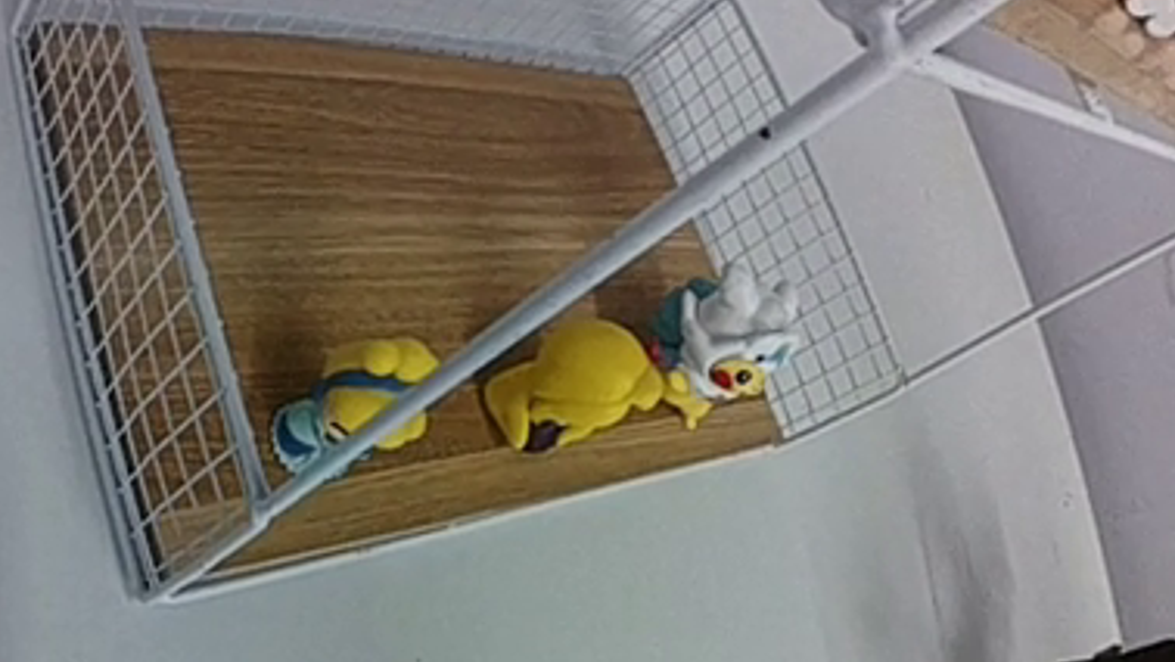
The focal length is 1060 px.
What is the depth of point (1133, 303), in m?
0.705
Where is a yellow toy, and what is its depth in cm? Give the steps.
Pixel: (592, 374)
Edge pixels: (584, 317), (602, 431)
Span in the image = √((602 - 584)² + (431 - 317)²) = 115 px
Real span ≈ 3.7 cm
Distance from the camera = focal length × real span / span in the image = 1060 × 3.7 / 115 = 34.1 cm
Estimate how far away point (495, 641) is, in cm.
34.5
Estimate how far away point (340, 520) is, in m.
0.314
